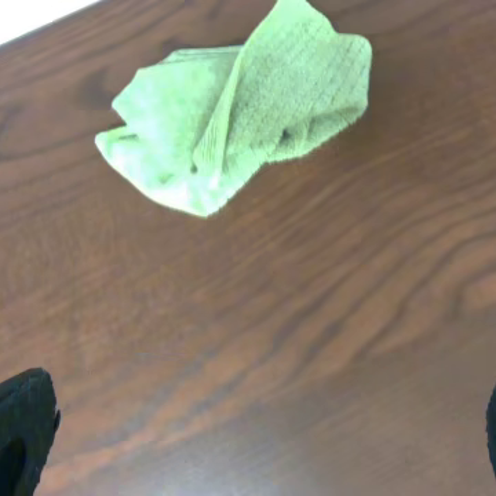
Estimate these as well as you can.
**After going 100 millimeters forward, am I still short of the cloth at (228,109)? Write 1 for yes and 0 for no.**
1

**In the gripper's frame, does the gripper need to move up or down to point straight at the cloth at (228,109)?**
up

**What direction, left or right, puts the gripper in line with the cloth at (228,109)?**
left

